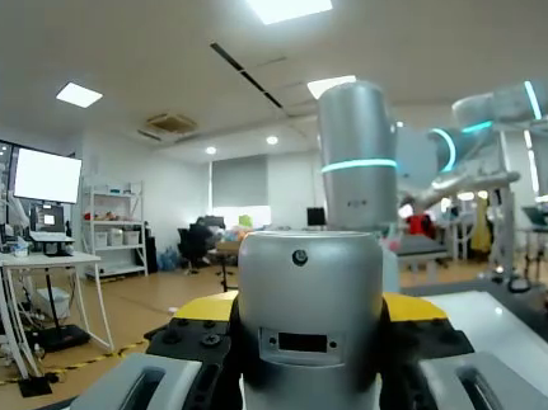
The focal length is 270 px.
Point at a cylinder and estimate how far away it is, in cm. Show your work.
Location: (357, 132)
Edges: (322, 157), (394, 153)
Size in the image = √((394 - 322)² + (157 - 153)²) = 72 px
True size ≈ 9.1 cm
Depth = focal length · true size / size in the image = 270 · 9.1 / 72 = 34.1 cm
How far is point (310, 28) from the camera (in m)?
2.190
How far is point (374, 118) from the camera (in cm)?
32.4
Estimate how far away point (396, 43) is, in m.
2.423
